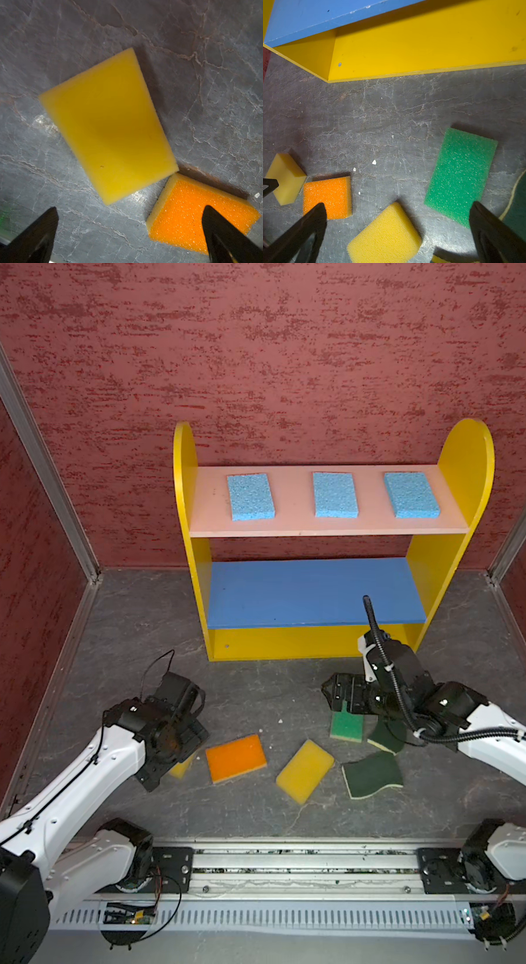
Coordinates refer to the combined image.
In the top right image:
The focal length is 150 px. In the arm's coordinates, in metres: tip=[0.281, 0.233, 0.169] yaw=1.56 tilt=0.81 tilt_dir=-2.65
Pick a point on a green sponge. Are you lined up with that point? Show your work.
Green sponge: at (461, 175)
Where the gripper would land if it went straight down: (436, 185)
Gap right in the picture: about 0.033 m
Gap up in the picture: about 0.013 m
Picture right, in the arm's axes = (cos(yaw), sin(yaw)) = (cos(1.56), sin(1.56)) = (0.011, 1.000)
Picture up, in the arm's axes = (-sin(yaw), cos(yaw)) = (-1.000, 0.011)
Move = gap right * picture right + gap up * picture up = 0.033 * (0.011, 1.000) + 0.013 * (-1.000, 0.011) = (-0.013, 0.033) m
New position = tip + move = (0.281, 0.233) + (-0.013, 0.033) = (0.268, 0.266) m
Distance to move = sqrt((-0.013)^2 + 0.033^2) = 0.035 m
Lined up (within 0.02 m)? 0.035 >= 0.02, so no
